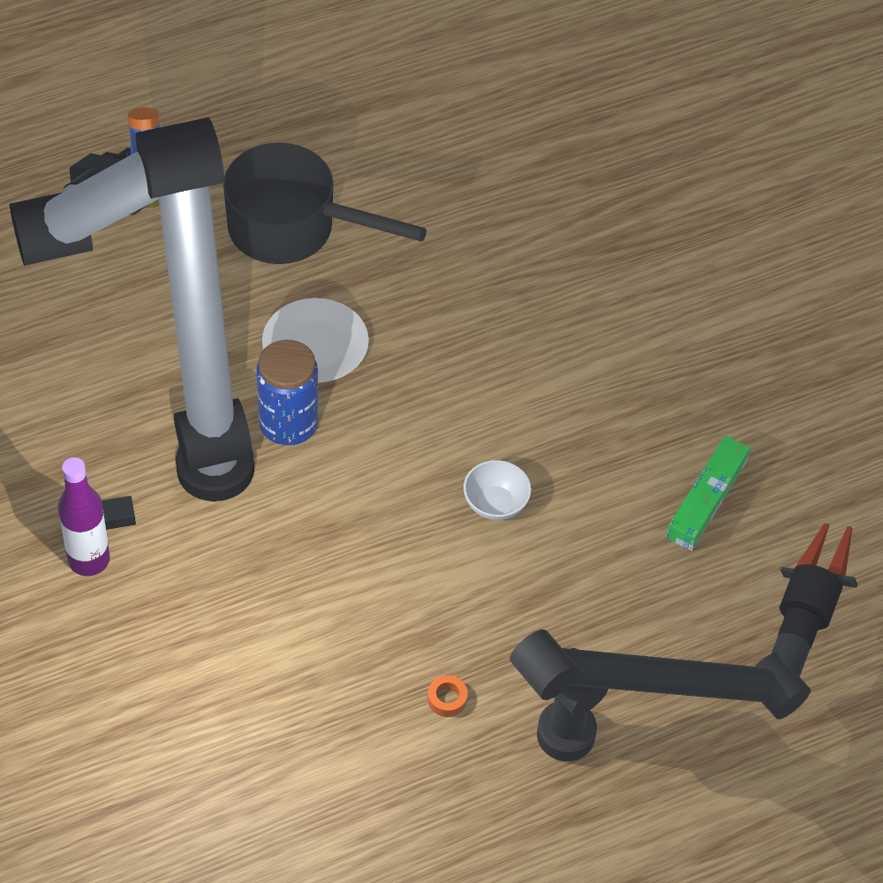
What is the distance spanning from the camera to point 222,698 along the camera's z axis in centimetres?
315.7

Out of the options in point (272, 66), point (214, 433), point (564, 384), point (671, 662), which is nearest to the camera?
point (671, 662)

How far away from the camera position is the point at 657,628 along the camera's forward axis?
10.647 ft

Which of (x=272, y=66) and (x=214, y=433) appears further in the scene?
(x=272, y=66)

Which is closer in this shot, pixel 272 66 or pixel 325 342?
pixel 325 342

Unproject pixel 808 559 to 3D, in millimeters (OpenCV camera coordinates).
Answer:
(507, 163, 3191)

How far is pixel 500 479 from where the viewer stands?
336.6 cm

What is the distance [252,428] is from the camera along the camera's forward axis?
3.42m

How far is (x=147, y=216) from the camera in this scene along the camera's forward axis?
11.944 feet

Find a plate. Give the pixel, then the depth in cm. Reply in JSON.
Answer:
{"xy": [321, 334], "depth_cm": 351.5}

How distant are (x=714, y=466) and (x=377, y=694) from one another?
60.9cm

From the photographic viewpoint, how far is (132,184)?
293.7cm

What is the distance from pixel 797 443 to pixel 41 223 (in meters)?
1.16

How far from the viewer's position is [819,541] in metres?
3.21

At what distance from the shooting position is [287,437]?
337.6 cm

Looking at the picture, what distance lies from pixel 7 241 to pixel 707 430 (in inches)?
44.32

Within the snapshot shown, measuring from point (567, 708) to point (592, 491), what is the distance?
1.510 ft

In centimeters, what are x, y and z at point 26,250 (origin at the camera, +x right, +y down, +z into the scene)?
(-55.0, -25.3, 305.3)

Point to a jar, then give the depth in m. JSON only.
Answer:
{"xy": [287, 392], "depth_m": 3.288}
